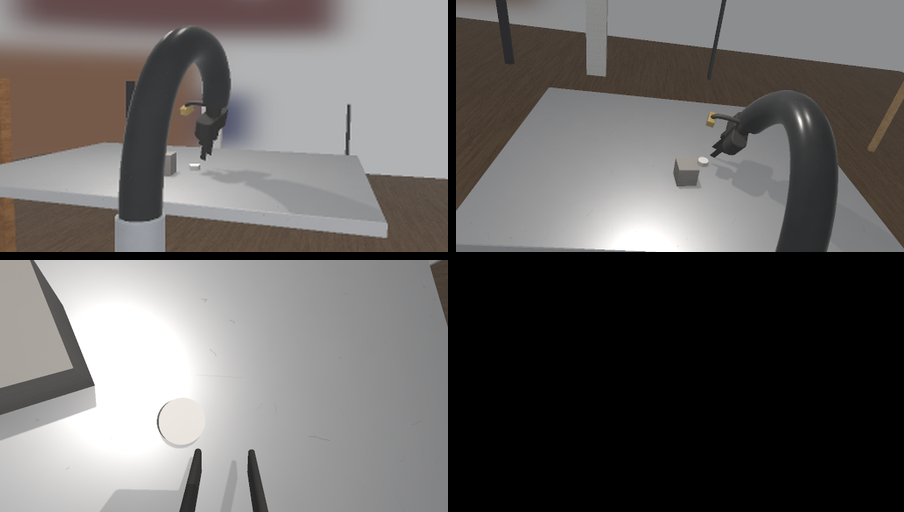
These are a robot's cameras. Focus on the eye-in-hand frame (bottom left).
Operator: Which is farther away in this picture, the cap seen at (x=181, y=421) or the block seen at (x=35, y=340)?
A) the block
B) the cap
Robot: B
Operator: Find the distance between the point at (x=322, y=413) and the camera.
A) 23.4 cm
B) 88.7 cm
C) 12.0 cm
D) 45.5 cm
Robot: A
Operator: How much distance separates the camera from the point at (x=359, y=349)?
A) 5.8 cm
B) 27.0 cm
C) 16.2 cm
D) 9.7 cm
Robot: B
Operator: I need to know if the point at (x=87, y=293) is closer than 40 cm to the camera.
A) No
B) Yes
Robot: B
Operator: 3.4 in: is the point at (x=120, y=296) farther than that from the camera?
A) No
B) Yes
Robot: B
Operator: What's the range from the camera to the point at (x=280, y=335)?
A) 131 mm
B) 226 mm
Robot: B
